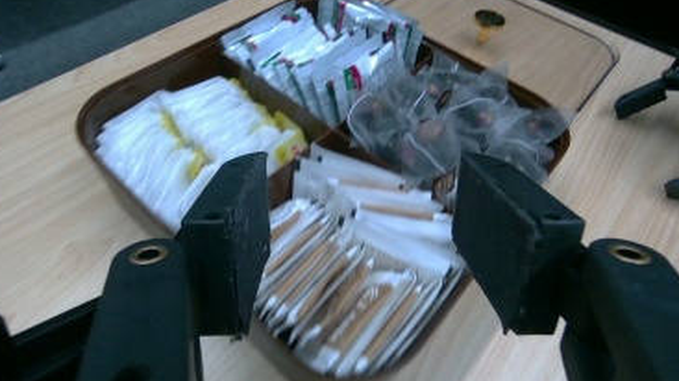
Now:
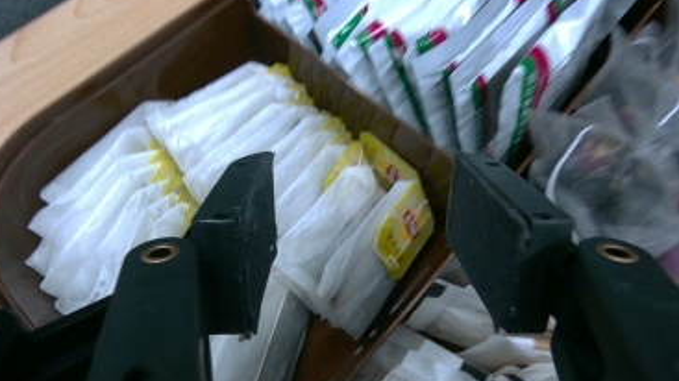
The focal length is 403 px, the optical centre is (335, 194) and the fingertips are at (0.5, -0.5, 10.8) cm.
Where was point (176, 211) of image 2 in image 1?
[172, 139]
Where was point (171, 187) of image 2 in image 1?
[170, 130]
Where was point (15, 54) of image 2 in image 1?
[77, 78]
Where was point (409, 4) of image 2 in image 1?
[302, 51]
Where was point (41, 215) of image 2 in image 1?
[102, 134]
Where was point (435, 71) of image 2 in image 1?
[307, 77]
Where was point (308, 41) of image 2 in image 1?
[247, 65]
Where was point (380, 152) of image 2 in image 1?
[285, 121]
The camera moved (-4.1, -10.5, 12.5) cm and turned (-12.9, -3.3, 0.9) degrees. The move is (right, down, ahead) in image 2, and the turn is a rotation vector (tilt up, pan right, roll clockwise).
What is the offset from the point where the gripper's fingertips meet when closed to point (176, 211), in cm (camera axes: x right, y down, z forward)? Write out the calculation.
Match in image 1: (172, 139)
Lens distortion: small
With the camera's turn undone = (172, 139) rotated by (12.9, 3.3, -0.9) degrees = (188, 47)
Parallax in y = 47 - 211 = -164 px
Pixels from centre = 47 - 194 = -147 px
Depth = (focal length · move down - pixels from centre · move ahead) / parallax = (403 · (-10.5) - (-147) · 12.5) / (-164) = (-4231.5 - (-1837.5)) / (-164) = -2394 / (-164) = 14.6 cm
Right of the camera = (x - centre x) · depth / focal length = (176 - 335) · 14.6 / 403 = -5.8 cm
Down from the camera = (y - centre y) · depth / focal length = (211 - 194) · 14.6 / 403 = 0.6 cm
From the fingertips = (right, down, depth) - fingertips = (-5.8, 0.6, 14.6) - (0.5, -0.5, 10.8) = (-6.3, 1.1, 3.8) cm
Would closing now pinch that exact spot? no
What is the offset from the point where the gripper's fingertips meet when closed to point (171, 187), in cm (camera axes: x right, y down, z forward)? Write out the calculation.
Match in image 1: (170, 130)
Lens distortion: small
With the camera's turn undone = (170, 130) rotated by (12.9, 3.3, -0.9) degrees = (185, 37)
Parallax in y = 37 - 187 = -150 px
Pixels from centre = 37 - 194 = -157 px
Depth = (focal length · move down - pixels from centre · move ahead) / parallax = (403 · (-10.5) - (-157) · 12.5) / (-150) = (-4231.5 - (-1962.5)) / (-150) = -2269 / (-150) = 15.1 cm
Right of the camera = (x - centre x) · depth / focal length = (171 - 335) · 15.1 / 403 = -6.1 cm
Down from the camera = (y - centre y) · depth / focal length = (187 - 194) · 15.1 / 403 = -0.3 cm
From the fingertips = (right, down, depth) - fingertips = (-6.1, -0.3, 15.1) - (0.5, -0.5, 10.8) = (-6.6, 0.2, 4.3) cm
Would closing now pinch that exact spot? no
